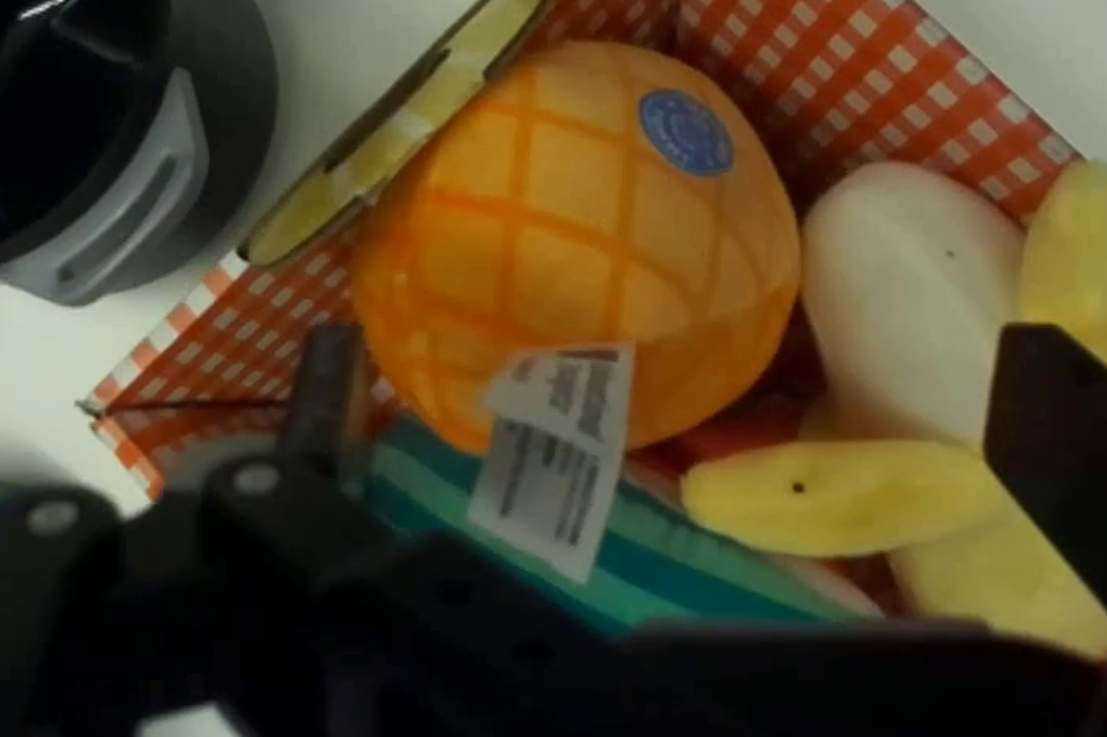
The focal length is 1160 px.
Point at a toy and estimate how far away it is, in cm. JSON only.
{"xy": [587, 216], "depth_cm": 19.6}
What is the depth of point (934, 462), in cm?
21.8
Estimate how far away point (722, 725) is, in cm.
7.6
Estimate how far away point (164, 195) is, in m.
0.251
